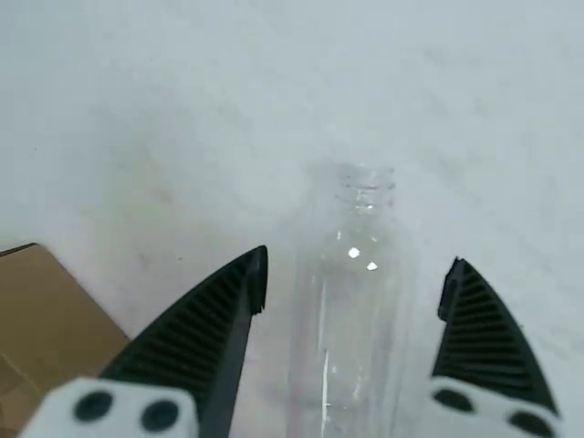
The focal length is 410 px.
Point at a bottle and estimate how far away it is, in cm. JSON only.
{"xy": [348, 285], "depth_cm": 17.7}
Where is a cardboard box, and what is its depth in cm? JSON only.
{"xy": [57, 337], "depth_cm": 19.0}
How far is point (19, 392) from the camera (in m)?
0.236
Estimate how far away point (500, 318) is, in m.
0.099
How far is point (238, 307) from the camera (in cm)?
11.3
